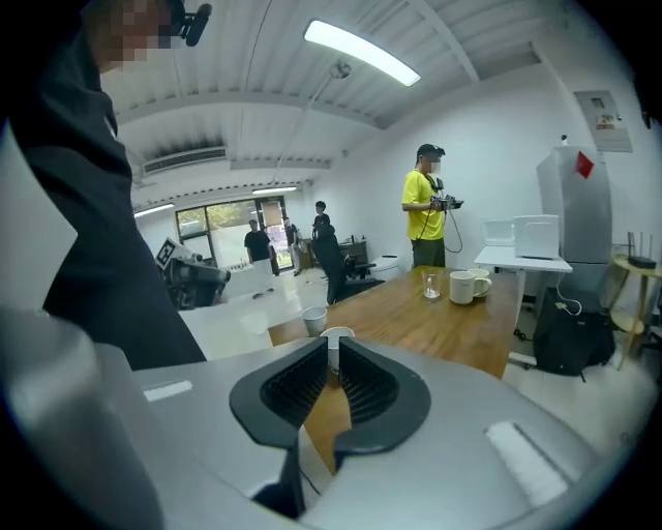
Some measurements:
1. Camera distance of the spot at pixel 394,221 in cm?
251 cm
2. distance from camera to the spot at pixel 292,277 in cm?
416 cm
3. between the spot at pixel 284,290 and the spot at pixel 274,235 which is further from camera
The spot at pixel 274,235
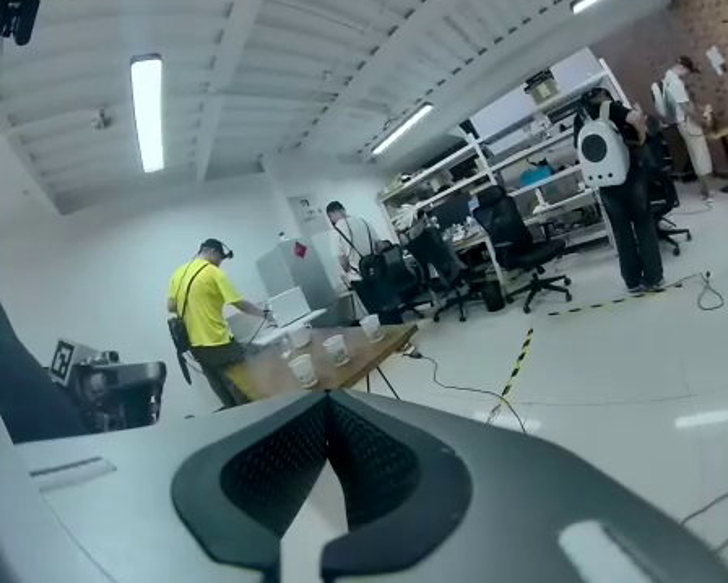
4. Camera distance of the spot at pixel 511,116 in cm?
380 cm
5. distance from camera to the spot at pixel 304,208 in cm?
311 cm
